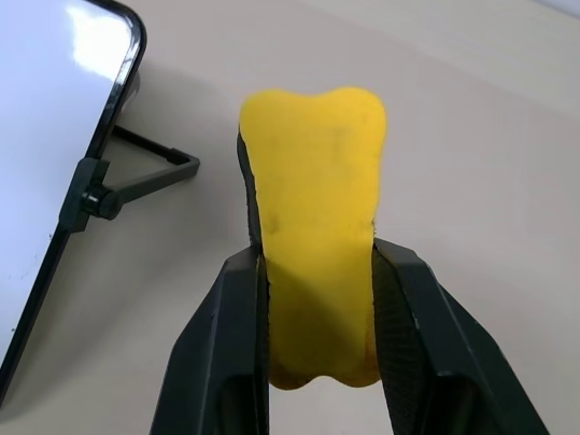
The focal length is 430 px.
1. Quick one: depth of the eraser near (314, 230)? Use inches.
3.6 in
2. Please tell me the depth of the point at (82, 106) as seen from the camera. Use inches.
7.2 in
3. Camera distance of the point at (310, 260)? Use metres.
0.090 m
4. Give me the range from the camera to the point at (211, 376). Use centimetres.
6.1 cm
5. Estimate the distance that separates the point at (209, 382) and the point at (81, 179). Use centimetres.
14.5 cm
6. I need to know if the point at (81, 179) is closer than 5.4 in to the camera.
No
